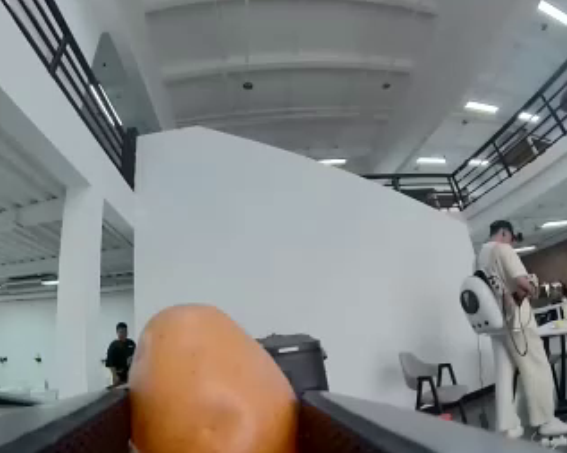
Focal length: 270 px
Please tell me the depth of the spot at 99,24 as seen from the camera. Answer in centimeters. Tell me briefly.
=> The range from the camera to the spot at 99,24 is 240.2 cm.
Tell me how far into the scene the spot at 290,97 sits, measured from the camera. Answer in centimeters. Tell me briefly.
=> The spot at 290,97 has a depth from the camera of 596.0 cm.
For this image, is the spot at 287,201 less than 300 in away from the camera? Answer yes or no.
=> yes
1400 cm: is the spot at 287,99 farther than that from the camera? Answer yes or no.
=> no
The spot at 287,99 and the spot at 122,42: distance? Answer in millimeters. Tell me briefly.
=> The straight-line distance between the spot at 287,99 and the spot at 122,42 is 3828 mm.
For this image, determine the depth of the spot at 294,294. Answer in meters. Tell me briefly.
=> Measured from the camera, the spot at 294,294 is 2.499 m away.
